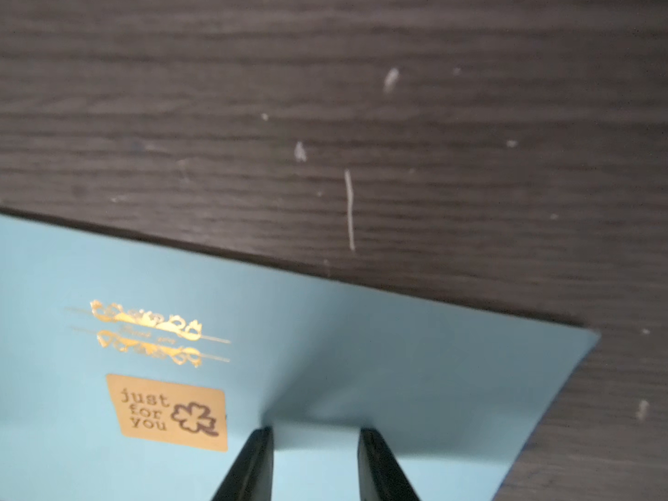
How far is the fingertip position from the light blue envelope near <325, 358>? 0.031 m
